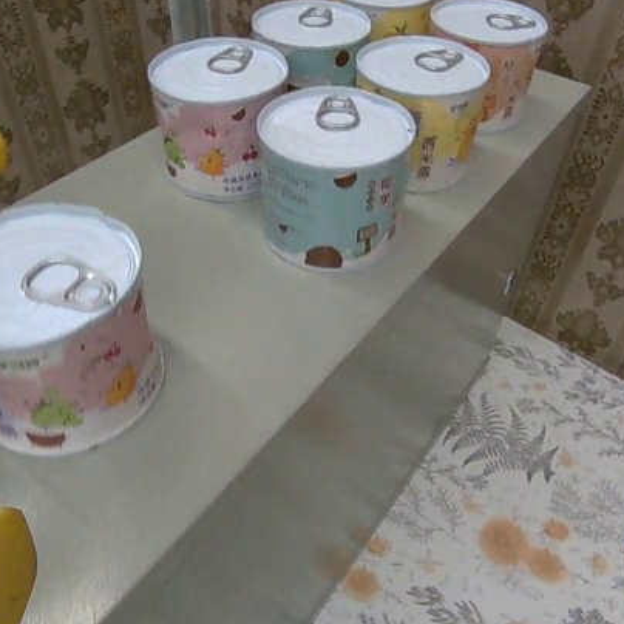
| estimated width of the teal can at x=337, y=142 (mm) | 67 |
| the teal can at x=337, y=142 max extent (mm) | 94 |
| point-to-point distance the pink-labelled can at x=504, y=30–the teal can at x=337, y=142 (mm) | 175 |
